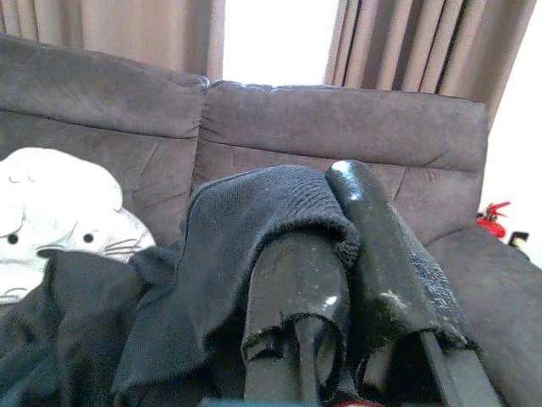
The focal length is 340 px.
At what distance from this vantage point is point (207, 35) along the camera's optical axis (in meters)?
1.172

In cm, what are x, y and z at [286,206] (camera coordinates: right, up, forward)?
(0.3, -0.1, 6.7)

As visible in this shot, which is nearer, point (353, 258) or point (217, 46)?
point (353, 258)

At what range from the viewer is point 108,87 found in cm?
95.0

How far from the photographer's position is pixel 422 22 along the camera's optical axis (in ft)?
3.732

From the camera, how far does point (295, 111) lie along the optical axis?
98.5 centimetres

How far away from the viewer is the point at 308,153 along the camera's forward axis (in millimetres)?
988

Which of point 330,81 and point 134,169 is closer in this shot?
point 134,169

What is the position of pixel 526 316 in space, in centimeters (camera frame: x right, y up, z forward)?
(50.0, -23.1, 67.9)

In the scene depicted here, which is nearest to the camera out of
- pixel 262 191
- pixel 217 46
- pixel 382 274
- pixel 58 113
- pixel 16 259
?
pixel 382 274

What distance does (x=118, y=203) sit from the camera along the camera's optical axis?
2.363 feet

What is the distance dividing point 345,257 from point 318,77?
1275 millimetres

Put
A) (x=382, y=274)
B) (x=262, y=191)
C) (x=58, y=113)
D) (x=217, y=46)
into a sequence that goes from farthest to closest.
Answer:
(x=217, y=46)
(x=58, y=113)
(x=262, y=191)
(x=382, y=274)

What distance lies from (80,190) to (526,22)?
1.367m

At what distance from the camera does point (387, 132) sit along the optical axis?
3.235 feet

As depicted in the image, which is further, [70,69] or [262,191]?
[70,69]

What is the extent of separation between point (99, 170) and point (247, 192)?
2.697 ft

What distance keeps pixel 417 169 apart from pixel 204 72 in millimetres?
781

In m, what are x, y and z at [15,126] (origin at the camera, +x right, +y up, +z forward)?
(-0.709, 0.200, 0.947)

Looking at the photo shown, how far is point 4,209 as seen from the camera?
0.622 meters

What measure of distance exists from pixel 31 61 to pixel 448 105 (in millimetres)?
1184

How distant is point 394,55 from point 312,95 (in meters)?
0.397

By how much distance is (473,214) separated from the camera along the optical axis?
3.360 feet
